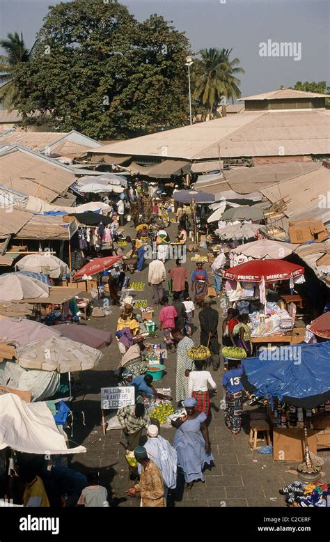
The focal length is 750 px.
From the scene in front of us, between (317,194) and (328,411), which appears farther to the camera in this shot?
(317,194)

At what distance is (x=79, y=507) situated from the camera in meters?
8.60

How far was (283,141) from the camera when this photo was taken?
4128 cm

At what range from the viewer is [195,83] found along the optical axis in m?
74.4

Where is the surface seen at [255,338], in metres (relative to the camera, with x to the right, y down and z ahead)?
(1.84, 1.38, 15.23)

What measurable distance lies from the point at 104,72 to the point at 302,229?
4464 cm

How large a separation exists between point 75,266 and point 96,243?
2027mm

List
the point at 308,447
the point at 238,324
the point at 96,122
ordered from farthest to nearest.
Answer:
1. the point at 96,122
2. the point at 238,324
3. the point at 308,447

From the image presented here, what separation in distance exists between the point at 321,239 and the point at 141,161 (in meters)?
32.3

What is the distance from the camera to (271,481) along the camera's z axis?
1070 centimetres

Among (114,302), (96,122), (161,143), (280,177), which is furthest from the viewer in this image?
(96,122)

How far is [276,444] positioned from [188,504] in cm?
190

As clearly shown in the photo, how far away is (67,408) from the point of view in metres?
11.5

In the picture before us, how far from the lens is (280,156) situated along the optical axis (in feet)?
130

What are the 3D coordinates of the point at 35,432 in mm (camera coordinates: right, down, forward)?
(-1596, 2000, 9289)

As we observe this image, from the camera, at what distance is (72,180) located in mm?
32344

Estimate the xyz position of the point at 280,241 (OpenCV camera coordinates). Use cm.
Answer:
(299, -76, 1938)

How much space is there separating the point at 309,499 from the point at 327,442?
6.52 ft

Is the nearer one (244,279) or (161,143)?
(244,279)

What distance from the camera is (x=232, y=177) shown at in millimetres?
30609

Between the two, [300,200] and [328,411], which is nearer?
[328,411]

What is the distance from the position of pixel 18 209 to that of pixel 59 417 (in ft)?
43.8

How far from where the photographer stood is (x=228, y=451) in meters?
11.7
